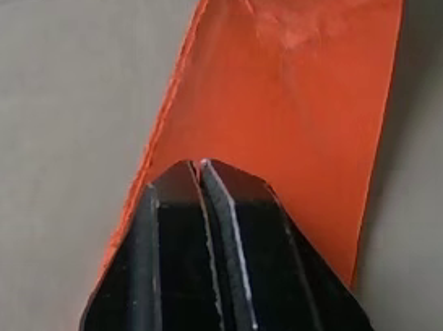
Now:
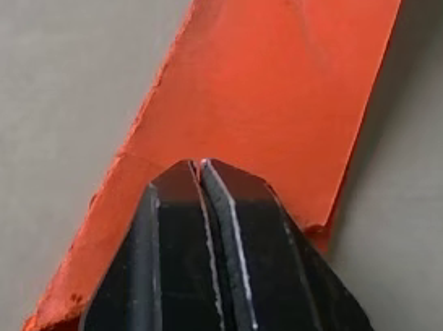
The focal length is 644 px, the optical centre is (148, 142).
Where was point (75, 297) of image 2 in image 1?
out of view
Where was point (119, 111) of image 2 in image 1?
[108, 180]
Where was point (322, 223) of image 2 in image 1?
hidden
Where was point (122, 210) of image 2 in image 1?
hidden
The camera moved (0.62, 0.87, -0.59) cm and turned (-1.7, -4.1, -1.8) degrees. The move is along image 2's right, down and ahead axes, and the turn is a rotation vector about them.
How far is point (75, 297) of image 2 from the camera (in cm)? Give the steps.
Match in image 1: out of view, so can't triangulate
Depth by eye ≈ 9.7 cm
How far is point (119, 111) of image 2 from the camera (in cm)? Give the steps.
Match in image 1: (108, 180)
Lens distortion: small
Without the rotation = (108, 180) rotated by (1.7, 4.1, 1.8) degrees = (153, 160)
Shift in y = 160 − 111 = 49 px
Pixels from centre = 160 − 142 = 18 px
Depth = (focal length × move down − pixels from centre × move ahead) ÷ shift = (644 × 0.87 − 18 × (-0.59)) ÷ 49 = (560.28 − (-10.62)) ÷ 49 = 570.9 ÷ 49 = 11.7 cm
